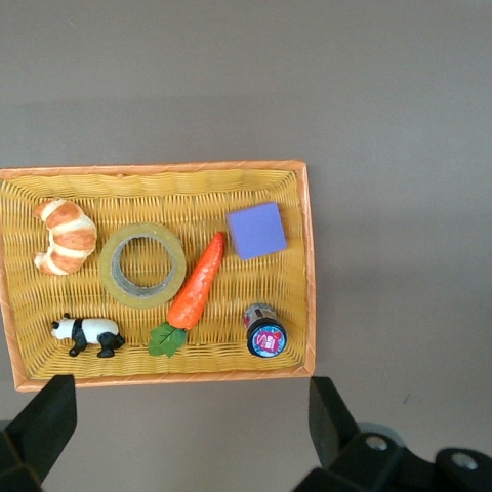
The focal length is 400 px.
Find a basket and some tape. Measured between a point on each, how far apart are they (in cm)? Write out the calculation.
Basket: at (186, 197), depth ≈ 55.2 cm
Tape: at (135, 296), depth ≈ 51.9 cm
Gap in the image plane ≈ 14.8 cm
Depth gap = 55.2 - 51.9 = 3.3 cm
Straight-line distance = sqrt(gap in the image plane^2 + depth gap^2) = sqrt(14.8^2 + 3.3^2) = 15.2 cm
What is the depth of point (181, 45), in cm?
53.1
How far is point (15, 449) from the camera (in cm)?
10.9
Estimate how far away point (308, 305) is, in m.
0.518
